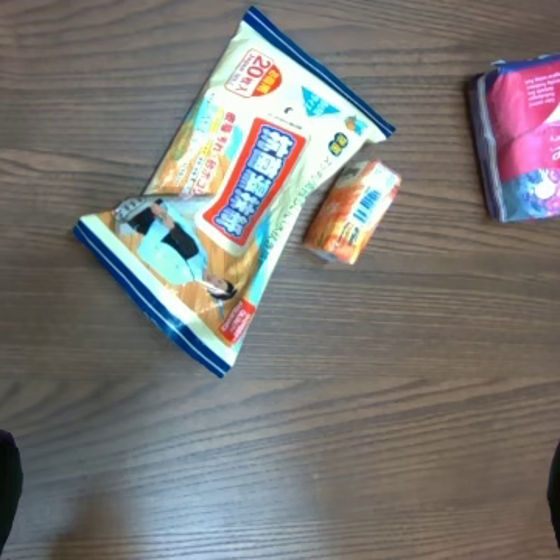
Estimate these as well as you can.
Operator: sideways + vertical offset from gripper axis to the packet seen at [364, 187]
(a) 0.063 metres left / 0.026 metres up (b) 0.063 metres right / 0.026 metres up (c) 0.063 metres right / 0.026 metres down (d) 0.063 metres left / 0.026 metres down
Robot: c
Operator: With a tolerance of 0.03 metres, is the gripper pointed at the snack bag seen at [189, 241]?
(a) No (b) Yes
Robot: a
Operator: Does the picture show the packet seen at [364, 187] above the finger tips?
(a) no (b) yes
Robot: b
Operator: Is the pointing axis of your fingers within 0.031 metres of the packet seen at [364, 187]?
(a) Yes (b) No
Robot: b
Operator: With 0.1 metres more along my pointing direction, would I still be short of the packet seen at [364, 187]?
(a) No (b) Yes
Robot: b
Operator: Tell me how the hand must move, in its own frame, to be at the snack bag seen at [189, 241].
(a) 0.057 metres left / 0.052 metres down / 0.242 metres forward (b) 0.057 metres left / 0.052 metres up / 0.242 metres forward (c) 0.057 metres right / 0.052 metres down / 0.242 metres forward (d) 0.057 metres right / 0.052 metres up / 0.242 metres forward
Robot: a
